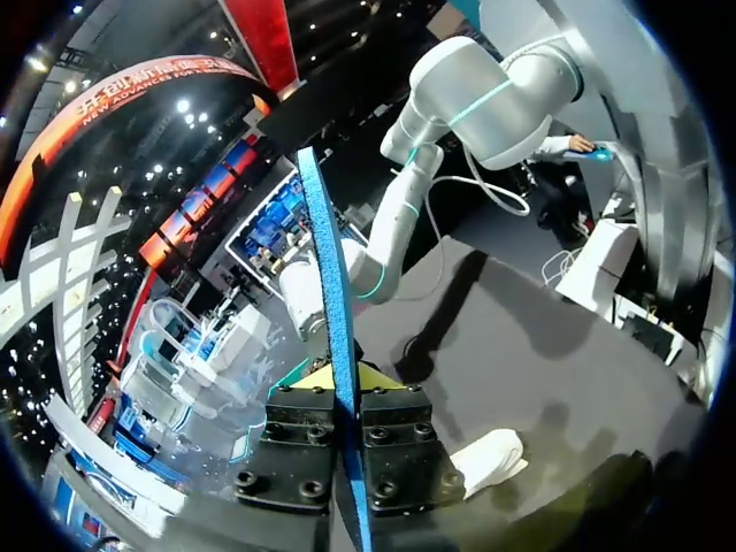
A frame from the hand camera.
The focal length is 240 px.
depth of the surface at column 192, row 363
13.2ft

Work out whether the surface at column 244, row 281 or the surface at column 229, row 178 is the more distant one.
the surface at column 244, row 281

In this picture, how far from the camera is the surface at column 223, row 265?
19.1ft

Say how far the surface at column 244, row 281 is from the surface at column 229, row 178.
9.0ft

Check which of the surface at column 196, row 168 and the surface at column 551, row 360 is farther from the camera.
the surface at column 196, row 168

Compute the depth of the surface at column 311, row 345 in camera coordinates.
1.3ft

